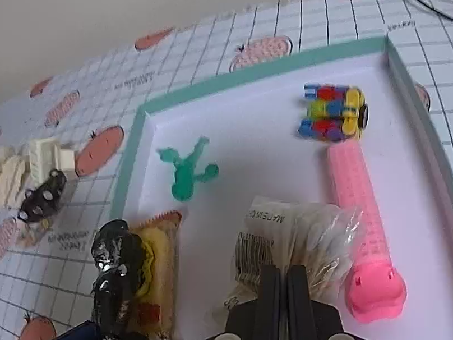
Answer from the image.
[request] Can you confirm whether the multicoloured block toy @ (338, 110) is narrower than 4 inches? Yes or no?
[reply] Yes
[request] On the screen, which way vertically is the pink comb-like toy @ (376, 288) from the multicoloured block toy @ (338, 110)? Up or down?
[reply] Down
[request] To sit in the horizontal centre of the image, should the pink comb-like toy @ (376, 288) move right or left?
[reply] Left
